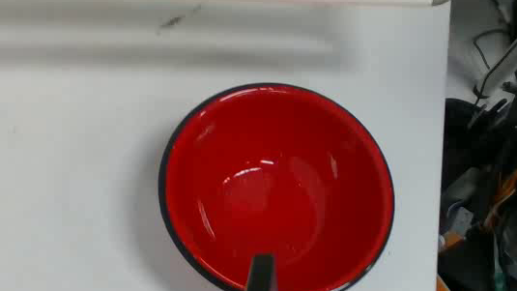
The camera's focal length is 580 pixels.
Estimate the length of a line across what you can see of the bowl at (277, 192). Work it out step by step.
Physical size ≈ 14.8 cm
Edges: (161, 170), (391, 216)
Size in pixels = √((391 − 161)² + (216 − 170)²) = 235 px
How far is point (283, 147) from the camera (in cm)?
42.7
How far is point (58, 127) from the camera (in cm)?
41.0
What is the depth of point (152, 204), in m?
0.41
